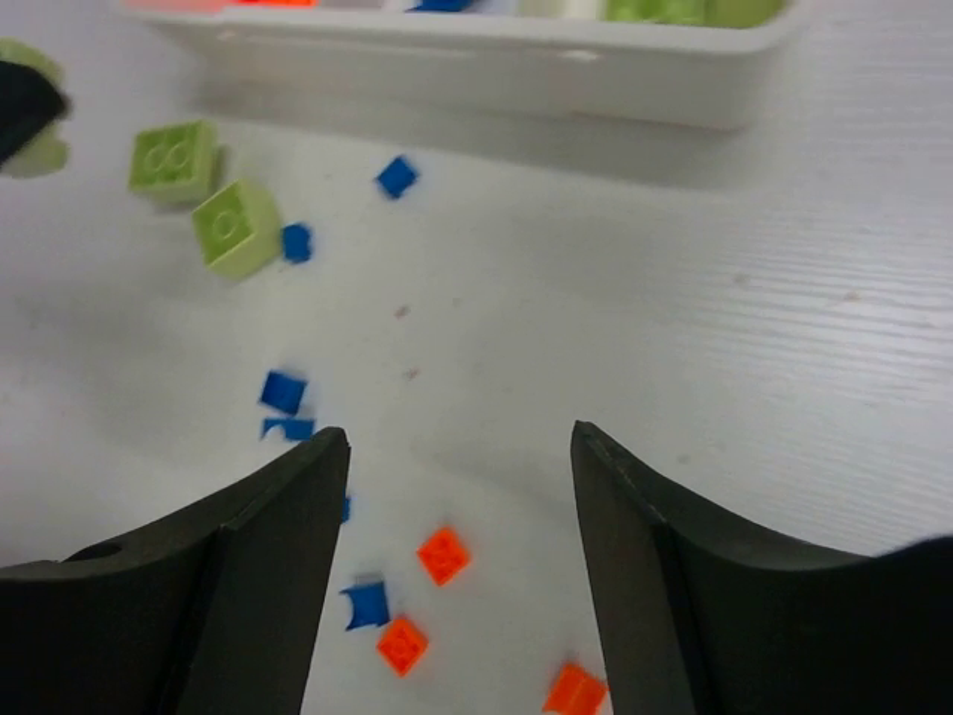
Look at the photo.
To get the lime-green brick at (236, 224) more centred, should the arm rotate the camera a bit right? No
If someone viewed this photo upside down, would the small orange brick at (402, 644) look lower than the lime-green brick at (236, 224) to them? No
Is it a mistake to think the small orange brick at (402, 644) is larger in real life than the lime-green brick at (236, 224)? Yes
